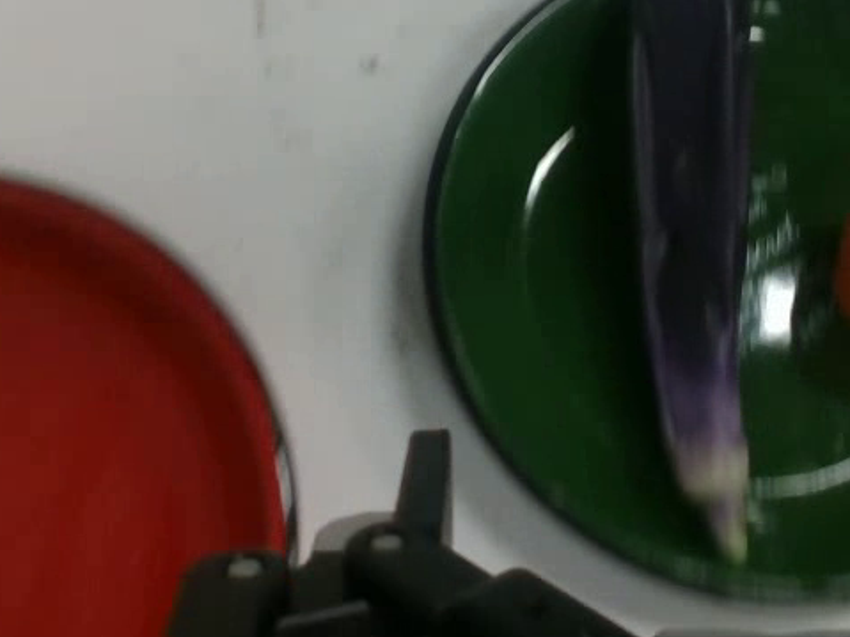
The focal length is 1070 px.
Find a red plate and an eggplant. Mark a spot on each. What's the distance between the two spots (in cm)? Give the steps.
Red plate: at (87, 426), depth ~ 34.8 cm
Eggplant: at (691, 196), depth ~ 33.6 cm
Gap in the image plane ~ 20.6 cm
Depth gap = 34.8 - 33.6 = 1.2 cm
Total distance = sqrt(gap in the image plane**2 + depth gap**2) = sqrt(20.6**2 + 1.2**2) = 20.6 cm
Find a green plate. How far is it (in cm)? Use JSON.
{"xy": [531, 284], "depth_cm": 36.7}
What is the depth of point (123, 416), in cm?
34.7
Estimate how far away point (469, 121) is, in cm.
36.0
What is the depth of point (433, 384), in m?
0.362
